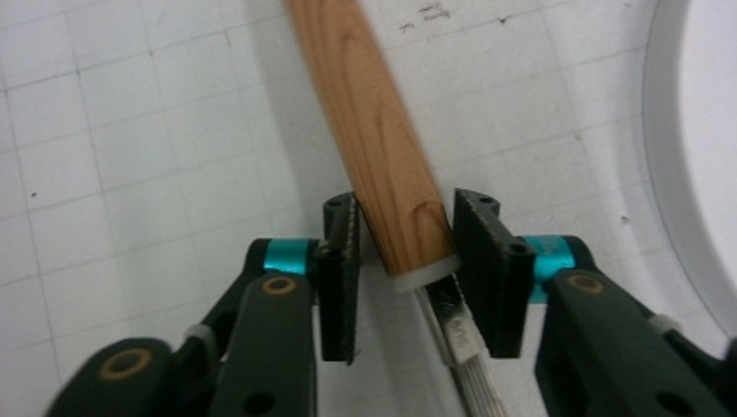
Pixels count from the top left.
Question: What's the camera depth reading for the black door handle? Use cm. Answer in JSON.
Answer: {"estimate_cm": null}

Question: Which is the far one, the surface at column 96, row 86 or the handle? Answer in JSON.
Answer: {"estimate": "surface at column 96, row 86"}

